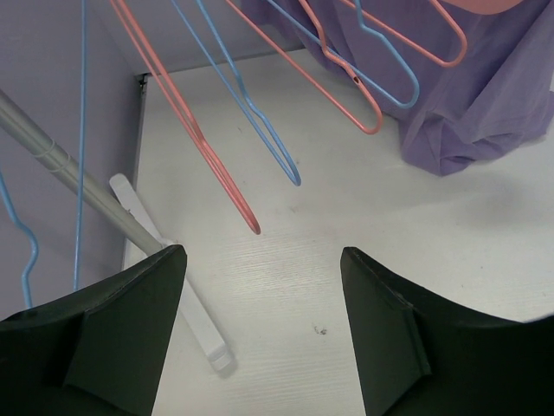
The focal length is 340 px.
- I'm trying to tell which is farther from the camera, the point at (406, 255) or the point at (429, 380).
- the point at (406, 255)
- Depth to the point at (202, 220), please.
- 0.547 meters
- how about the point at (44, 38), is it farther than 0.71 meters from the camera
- no
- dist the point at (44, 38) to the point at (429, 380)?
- 0.600 meters
